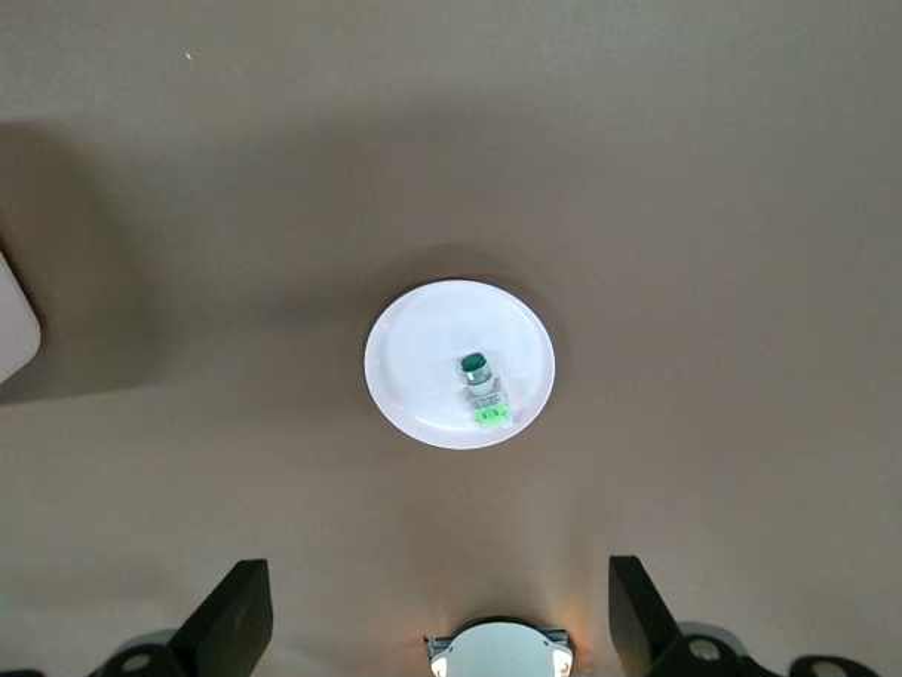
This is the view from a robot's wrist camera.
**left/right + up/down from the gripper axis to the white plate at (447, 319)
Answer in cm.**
1.5 cm left and 5.2 cm up

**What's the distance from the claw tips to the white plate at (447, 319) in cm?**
~39.6 cm

